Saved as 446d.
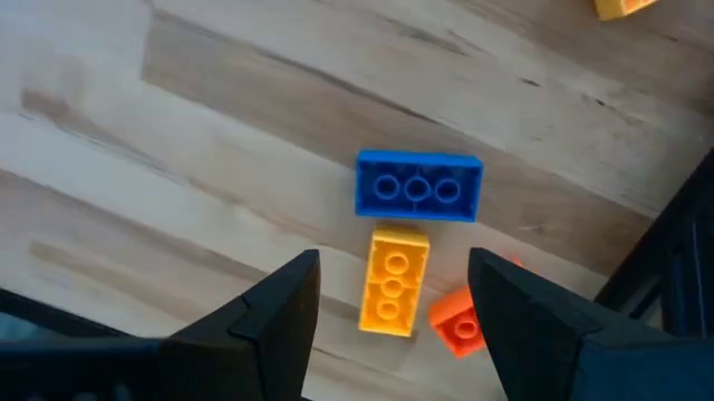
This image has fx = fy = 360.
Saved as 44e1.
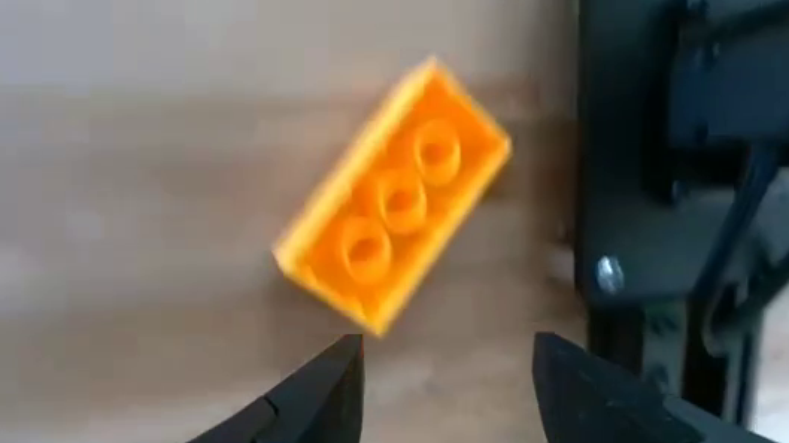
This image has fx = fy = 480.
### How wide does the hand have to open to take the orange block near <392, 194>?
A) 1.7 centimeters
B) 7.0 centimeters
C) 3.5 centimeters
C

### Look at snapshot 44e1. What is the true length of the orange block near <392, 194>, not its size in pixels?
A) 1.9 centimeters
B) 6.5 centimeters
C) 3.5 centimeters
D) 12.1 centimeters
B

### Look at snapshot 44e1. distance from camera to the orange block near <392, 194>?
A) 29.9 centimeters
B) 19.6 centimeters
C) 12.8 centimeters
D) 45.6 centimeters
C

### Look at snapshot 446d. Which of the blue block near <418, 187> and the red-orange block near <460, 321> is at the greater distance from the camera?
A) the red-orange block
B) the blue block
A

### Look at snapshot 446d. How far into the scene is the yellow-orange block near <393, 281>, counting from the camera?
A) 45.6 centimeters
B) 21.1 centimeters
B

